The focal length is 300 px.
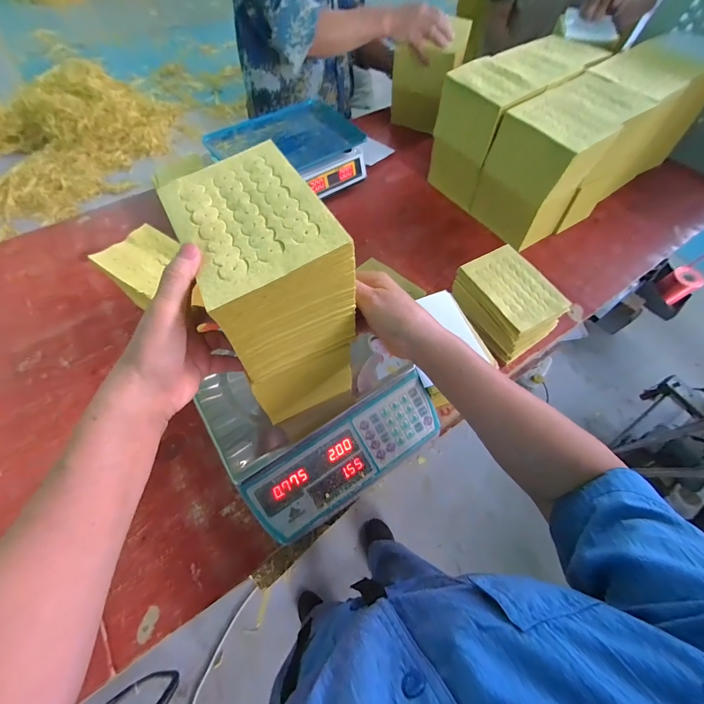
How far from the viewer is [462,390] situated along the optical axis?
12.11 inches

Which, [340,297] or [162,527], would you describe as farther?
[162,527]

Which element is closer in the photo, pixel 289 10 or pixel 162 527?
pixel 162 527

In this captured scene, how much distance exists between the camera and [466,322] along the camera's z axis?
19.95 inches

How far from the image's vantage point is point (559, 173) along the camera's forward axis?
52.0 cm

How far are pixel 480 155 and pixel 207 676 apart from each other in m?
1.672

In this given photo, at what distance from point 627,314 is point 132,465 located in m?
2.150

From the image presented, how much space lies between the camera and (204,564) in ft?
1.389

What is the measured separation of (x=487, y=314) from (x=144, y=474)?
52.8 centimetres

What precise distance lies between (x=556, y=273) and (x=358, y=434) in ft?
1.991

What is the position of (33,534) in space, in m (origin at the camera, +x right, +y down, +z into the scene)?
(-0.184, 0.105, 0.175)

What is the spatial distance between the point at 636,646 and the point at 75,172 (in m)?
3.016

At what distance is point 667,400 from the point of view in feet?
4.152

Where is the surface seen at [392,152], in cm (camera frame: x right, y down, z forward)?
(11.1, -55.2, 83.9)

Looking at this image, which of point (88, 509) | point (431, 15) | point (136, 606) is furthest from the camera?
point (431, 15)

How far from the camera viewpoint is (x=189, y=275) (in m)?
0.235

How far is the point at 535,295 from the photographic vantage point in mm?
526

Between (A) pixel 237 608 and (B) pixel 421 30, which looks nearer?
(B) pixel 421 30

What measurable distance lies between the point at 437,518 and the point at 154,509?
1130 mm

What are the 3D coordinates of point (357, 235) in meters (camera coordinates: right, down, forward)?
(0.013, -0.289, 0.751)

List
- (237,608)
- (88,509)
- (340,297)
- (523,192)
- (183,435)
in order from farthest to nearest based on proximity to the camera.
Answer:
1. (237,608)
2. (523,192)
3. (183,435)
4. (340,297)
5. (88,509)

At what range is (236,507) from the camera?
457 millimetres

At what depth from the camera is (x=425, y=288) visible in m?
0.650
